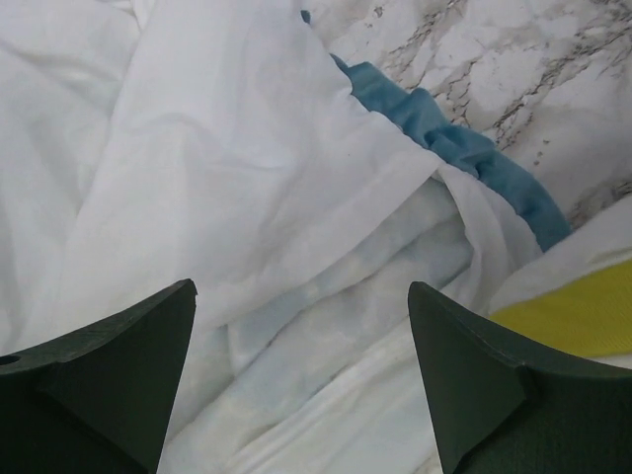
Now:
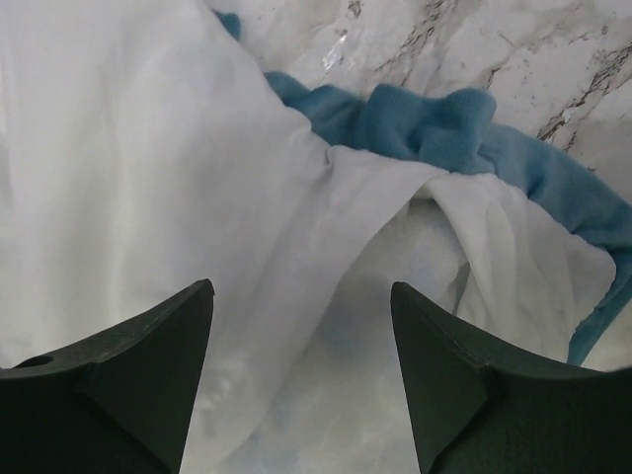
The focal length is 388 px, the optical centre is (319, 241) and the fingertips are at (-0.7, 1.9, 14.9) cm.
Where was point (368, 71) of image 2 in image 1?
[385, 53]
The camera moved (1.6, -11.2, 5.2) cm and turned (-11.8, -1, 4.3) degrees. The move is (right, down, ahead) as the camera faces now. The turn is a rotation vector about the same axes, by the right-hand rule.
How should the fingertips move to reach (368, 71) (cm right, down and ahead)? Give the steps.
Same point in image 1: (385, 53)
Lens distortion: small
With the camera's turn undone = (385, 53) rotated by (11.8, 1, -4.3) degrees = (382, -65)
Shift in y = -65 - 71 = -136 px
Pixels from centre = -65 - 241 = -306 px
Depth = (focal length * move down - pixels from centre * move ahead) / shift = (388 * (-11.2) - (-306) * 5.2) / (-136) = (-4345.6 - (-1591.2)) / (-136) = -2754.4 / (-136) = 20.3 cm
Right of the camera = (x - centre x) * depth / focal length = (368 - 319) * 20.3 / 388 = 2.6 cm
Down from the camera = (y - centre y) * depth / focal length = (71 - 241) * 20.3 / 388 = -8.9 cm
Offset = (right, down, depth) - fingertips = (2.6, -8.9, 20.3) - (-0.7, 1.9, 14.9) = (3.3, -10.8, 5.4) cm
Between the fingers? no
